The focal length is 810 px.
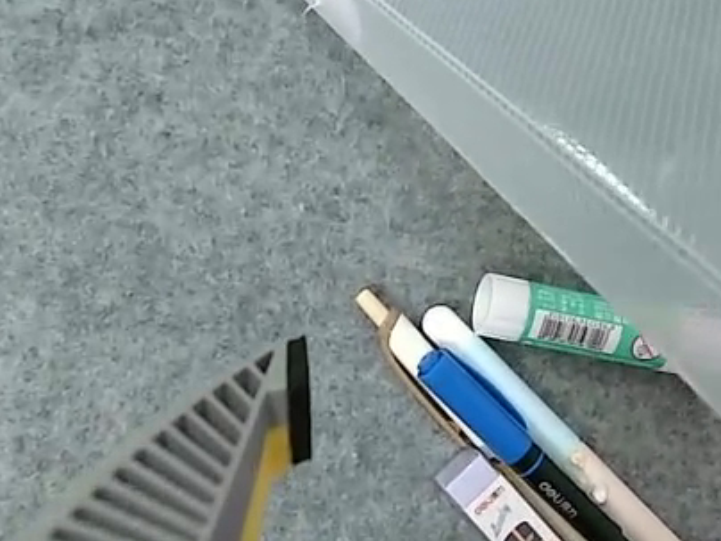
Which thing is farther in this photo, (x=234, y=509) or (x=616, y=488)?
(x=616, y=488)

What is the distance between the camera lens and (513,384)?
0.825 feet

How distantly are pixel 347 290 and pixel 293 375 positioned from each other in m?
0.141

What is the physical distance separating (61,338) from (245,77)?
0.319 feet

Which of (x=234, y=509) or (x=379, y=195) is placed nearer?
(x=234, y=509)

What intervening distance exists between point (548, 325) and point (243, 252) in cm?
9.6

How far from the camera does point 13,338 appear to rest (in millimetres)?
243

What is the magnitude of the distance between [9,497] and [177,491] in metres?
0.178

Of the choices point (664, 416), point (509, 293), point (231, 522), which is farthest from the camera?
point (664, 416)

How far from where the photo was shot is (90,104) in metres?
0.245

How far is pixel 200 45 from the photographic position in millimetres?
249

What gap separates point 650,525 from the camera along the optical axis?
0.851 ft

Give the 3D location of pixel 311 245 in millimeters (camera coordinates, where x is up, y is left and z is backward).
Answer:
(8, 15, -255)

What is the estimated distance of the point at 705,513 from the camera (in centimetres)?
27.3

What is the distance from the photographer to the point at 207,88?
0.250 m

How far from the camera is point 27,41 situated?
0.242m

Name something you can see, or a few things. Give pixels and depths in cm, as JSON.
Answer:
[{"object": "glue stick", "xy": [561, 320], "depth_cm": 24.7}]

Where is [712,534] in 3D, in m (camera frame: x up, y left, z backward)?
(-0.086, -0.115, -0.273)
